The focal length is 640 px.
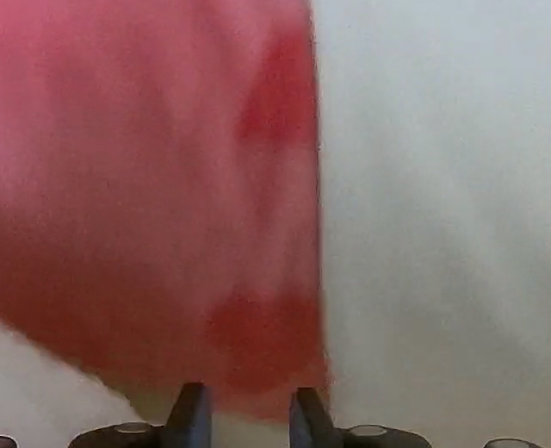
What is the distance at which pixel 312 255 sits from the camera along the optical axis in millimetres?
174

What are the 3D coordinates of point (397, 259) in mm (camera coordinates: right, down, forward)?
(33, 10, 176)

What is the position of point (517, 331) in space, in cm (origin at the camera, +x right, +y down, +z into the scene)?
(7.2, 3.1, 18.0)

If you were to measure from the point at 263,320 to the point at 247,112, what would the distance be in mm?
56

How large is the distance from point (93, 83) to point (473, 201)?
108mm

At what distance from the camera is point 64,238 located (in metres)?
0.163

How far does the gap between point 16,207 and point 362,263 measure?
0.094 meters

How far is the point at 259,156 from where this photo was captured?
0.169m

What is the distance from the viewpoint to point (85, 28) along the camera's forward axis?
6.69 inches

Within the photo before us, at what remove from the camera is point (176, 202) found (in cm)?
16.4

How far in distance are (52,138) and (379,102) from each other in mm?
90

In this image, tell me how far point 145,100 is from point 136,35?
0.87 inches

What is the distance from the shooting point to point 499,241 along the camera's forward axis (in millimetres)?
176

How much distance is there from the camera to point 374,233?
0.174 metres

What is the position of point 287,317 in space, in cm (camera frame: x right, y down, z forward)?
(0.3, 2.5, 17.6)

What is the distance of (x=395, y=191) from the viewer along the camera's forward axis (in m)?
0.173

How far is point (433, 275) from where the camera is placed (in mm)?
177

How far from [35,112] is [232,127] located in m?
0.052
